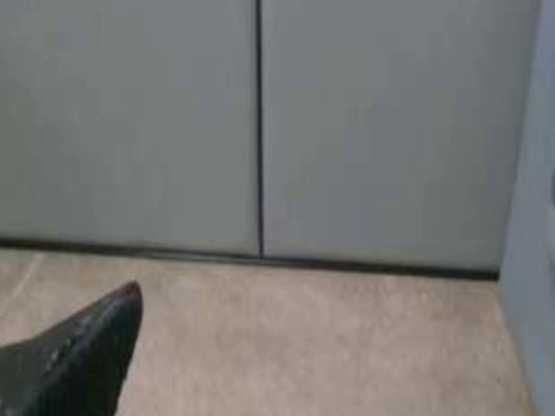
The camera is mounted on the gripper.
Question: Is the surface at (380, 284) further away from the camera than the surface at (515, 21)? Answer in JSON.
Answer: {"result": true}

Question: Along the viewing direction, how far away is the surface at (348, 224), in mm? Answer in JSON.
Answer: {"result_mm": 1032}

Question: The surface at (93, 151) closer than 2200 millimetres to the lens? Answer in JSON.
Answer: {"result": true}

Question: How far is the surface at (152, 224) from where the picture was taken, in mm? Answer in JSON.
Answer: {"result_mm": 1079}

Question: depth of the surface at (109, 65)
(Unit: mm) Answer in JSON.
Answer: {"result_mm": 982}

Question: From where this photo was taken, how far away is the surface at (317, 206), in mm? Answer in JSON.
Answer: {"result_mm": 1028}

